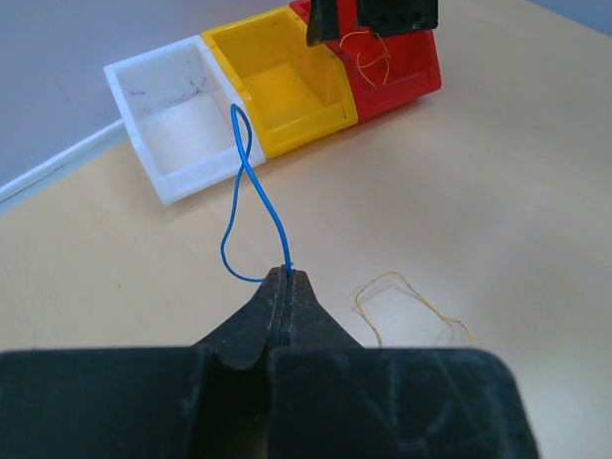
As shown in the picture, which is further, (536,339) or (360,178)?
(360,178)

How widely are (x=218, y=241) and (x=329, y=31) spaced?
236 millimetres

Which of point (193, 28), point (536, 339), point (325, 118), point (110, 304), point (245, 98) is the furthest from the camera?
point (193, 28)

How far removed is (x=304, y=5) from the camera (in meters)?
0.493

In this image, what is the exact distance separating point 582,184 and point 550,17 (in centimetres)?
31.8

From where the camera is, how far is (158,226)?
1.395 feet

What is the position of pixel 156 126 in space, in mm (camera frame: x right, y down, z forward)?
(-191, -131, 497)

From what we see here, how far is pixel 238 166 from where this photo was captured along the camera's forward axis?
0.438 meters

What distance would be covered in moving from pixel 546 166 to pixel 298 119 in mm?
290

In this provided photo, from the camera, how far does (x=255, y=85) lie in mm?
529

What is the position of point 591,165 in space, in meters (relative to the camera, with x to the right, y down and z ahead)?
(0.327, -0.073, 0.443)

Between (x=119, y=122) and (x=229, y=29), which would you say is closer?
(x=229, y=29)

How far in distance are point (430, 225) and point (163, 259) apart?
282 millimetres

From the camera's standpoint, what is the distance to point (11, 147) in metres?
0.443

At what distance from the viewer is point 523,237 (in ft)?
1.314

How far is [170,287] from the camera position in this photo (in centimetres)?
38.8

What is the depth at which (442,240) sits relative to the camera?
403 mm

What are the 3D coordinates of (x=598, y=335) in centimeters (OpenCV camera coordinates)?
(26.4, 9.5, 34.8)

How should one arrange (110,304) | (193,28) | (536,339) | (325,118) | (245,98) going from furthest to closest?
1. (193,28)
2. (325,118)
3. (245,98)
4. (110,304)
5. (536,339)

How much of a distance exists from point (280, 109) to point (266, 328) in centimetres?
45.3

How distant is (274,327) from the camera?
0.292 feet

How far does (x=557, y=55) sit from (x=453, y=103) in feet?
0.604

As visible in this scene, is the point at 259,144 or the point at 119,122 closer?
the point at 259,144
